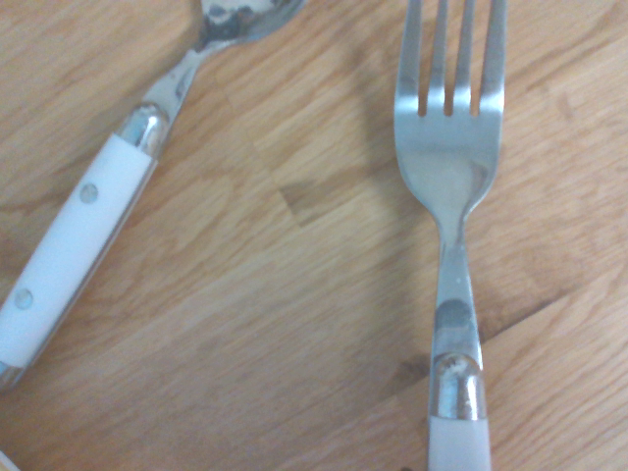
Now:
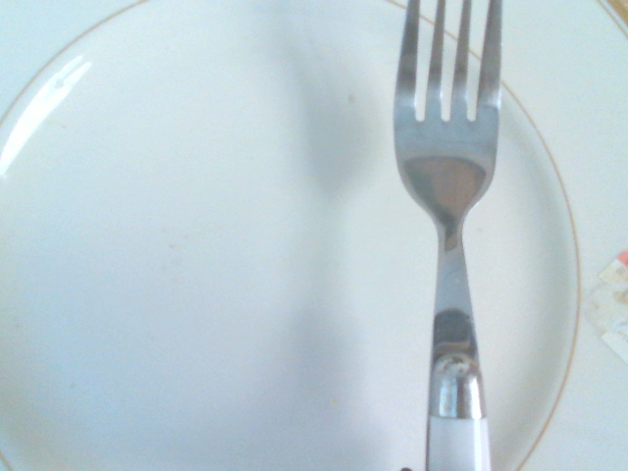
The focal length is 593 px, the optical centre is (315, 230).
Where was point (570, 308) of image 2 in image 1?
out of view
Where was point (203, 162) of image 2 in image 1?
out of view
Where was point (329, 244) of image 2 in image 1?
out of view
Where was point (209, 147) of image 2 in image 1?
out of view
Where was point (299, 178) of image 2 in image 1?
out of view
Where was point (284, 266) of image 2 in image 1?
out of view
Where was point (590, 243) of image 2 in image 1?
out of view
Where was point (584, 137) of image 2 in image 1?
out of view
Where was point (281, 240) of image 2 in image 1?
out of view
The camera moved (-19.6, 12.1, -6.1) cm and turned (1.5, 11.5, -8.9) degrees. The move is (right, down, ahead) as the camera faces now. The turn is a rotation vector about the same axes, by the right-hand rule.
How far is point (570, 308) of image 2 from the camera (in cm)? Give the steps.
Match in image 1: out of view, so can't triangulate
Depth by eye ≈ 17.7 cm
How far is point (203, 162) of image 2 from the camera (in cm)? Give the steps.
Match in image 1: out of view, so can't triangulate
Depth by eye ≈ 17.9 cm
